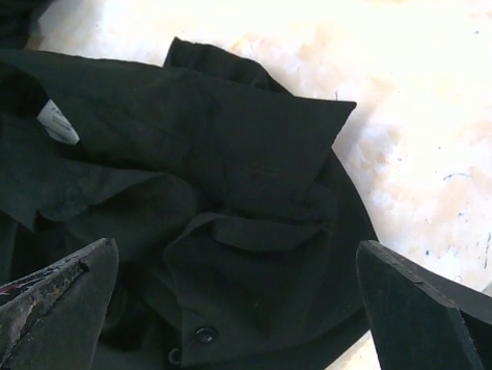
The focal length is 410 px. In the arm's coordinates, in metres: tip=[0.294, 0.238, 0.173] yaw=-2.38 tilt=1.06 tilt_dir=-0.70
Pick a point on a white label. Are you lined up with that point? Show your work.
White label: pixel (58, 128)
Where the gripper would land, going straight down: (270, 253)
Error right in the image ≈ -0.146 m
Error up in the image ≈ 0.084 m
Image right, in the arm's axes = (cos(yaw), sin(yaw)) = (cos(-2.38), sin(-2.38)) = (-0.724, -0.690)
Image up, in the arm's axes = (-sin(yaw), cos(yaw)) = (0.690, -0.724)
Move = error right · image right + error up · image up = -0.146 · (-0.724, -0.690) + 0.084 · (0.690, -0.724) = (0.164, 0.040) m
New position = tip + move = (0.294, 0.238) + (0.164, 0.040) = (0.458, 0.278) m
Length of the move = √(0.164² + 0.040²) = 0.169 m
Lined up (within 0.02 m)? 0.169 ≥ 0.02, so no
